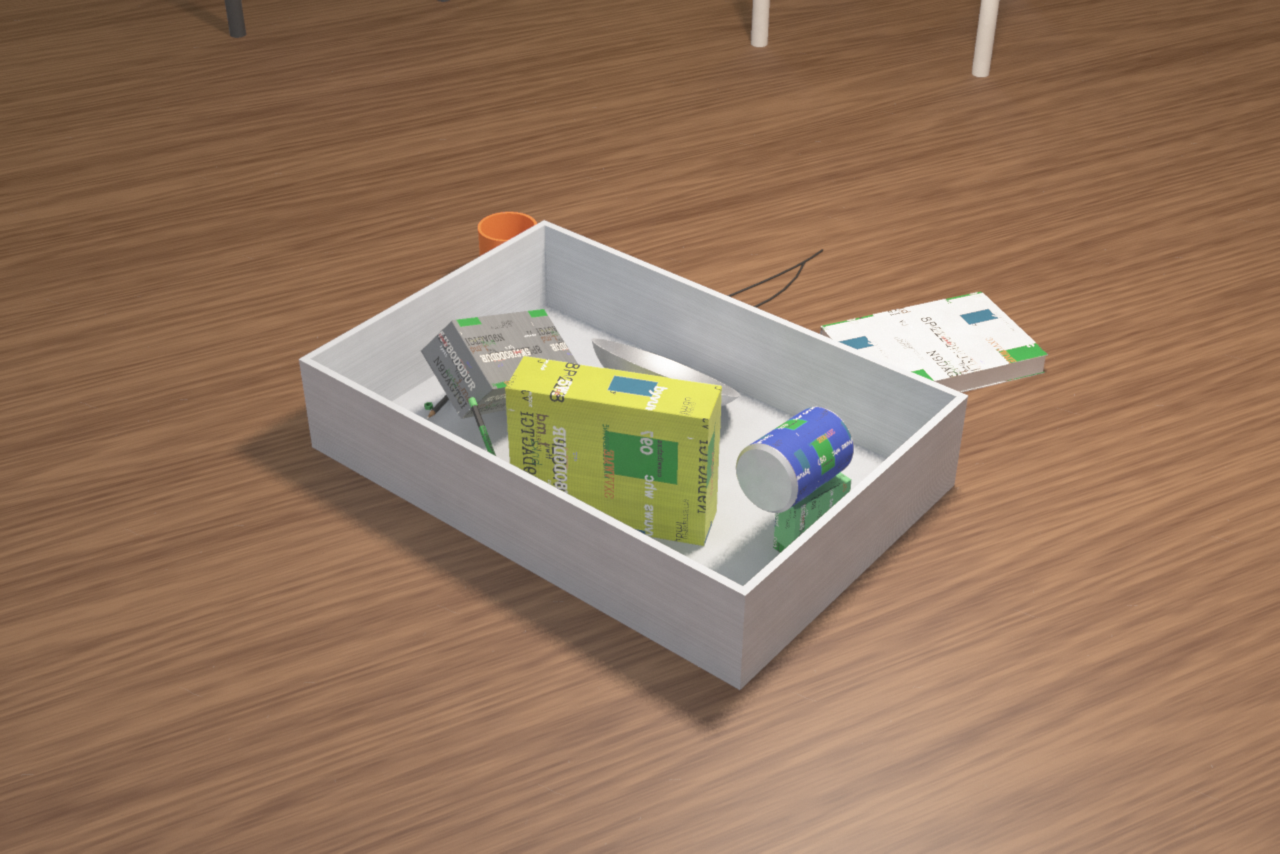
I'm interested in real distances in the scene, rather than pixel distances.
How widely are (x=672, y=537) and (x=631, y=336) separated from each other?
1.249 ft

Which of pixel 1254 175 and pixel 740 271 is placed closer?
pixel 740 271

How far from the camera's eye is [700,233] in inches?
86.02

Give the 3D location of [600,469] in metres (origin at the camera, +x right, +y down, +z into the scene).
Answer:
(-0.041, 0.044, 1.622)

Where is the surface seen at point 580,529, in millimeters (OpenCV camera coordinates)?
(-58, 99, 1530)

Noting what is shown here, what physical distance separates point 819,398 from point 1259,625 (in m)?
0.524

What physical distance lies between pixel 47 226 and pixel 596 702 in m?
1.196

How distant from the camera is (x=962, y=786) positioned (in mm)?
1392

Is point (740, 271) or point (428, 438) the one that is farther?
point (740, 271)

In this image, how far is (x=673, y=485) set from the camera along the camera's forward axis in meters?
1.609

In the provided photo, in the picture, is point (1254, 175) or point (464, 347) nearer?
point (464, 347)

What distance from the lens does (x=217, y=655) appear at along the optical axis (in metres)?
1.521

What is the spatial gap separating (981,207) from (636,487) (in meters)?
0.877

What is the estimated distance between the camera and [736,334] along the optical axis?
1.832 meters

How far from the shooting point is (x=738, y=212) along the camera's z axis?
223.3 centimetres

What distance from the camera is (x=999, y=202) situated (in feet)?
7.410

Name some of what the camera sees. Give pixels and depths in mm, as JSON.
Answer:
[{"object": "book", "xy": [946, 342], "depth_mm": 1916}, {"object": "can", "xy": [794, 459], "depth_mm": 1530}]

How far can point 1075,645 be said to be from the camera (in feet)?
5.034
